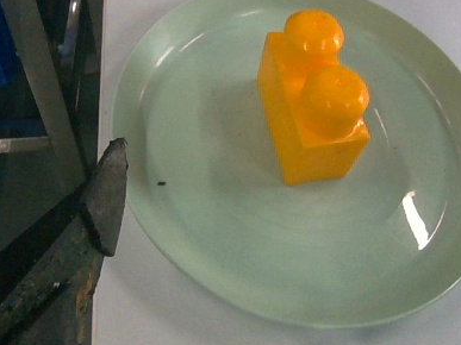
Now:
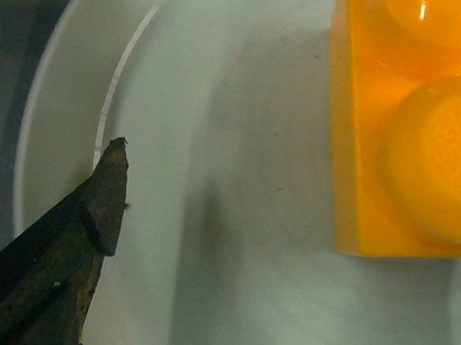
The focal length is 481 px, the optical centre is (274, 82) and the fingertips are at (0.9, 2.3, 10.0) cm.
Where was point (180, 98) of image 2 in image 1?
[181, 123]
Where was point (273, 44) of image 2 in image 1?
[227, 89]
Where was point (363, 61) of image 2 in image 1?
[286, 72]
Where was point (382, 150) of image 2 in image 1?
[305, 97]
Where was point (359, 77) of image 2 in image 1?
[285, 79]
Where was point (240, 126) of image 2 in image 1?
[219, 133]
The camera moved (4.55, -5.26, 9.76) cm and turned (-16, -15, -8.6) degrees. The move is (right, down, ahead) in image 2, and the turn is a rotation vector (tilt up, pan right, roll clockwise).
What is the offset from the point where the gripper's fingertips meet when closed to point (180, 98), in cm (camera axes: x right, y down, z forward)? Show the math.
Same point in image 1: (181, 123)
Lens distortion: small
With the camera's turn undone = (181, 123) rotated by (16, 15, 8.6) degrees = (313, -17)
Shift in x = 313 - 180 = 133 px
Pixels from centre = 313 - 274 = 39 px
Depth = (focal length * move right - pixels from centre * move ahead) / shift = (481 * 4.55 - 39 * 9.76) / 133 = (2188.55 - 380.64) / 133 = 1807.91 / 133 = 13.6 cm
Right of the camera = (x - centre x) * depth / focal length = (180 - 274) * 13.6 / 481 = -2.7 cm
Down from the camera = (y - centre y) * depth / focal length = (98 - 82) * 13.6 / 481 = 0.5 cm
From the fingertips = (right, down, depth) - fingertips = (-2.7, 0.5, 13.6) - (0.9, 2.3, 10.0) = (-3.6, -1.8, 3.6) cm
Between the fingers? no
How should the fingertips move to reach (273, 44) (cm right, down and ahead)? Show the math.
Same point in image 1: (227, 89)
Lens distortion: small
With the camera's turn undone = (227, 89) rotated by (16, 15, 8.6) degrees = (365, -47)
Shift in x = 365 - 273 = 92 px
Pixels from centre = 365 - 274 = 91 px
Depth = (focal length * move right - pixels from centre * move ahead) / shift = (481 * 4.55 - 91 * 9.76) / 92 = (2188.55 - 888.16) / 92 = 1300.39 / 92 = 14.1 cm
Right of the camera = (x - centre x) * depth / focal length = (273 - 274) * 14.1 / 481 = 0.0 cm
Down from the camera = (y - centre y) * depth / focal length = (44 - 82) * 14.1 / 481 = -1.1 cm
From the fingertips = (right, down, depth) - fingertips = (0.0, -1.1, 14.1) - (0.9, 2.3, 10.0) = (-0.9, -3.4, 4.1) cm
Between the fingers? no
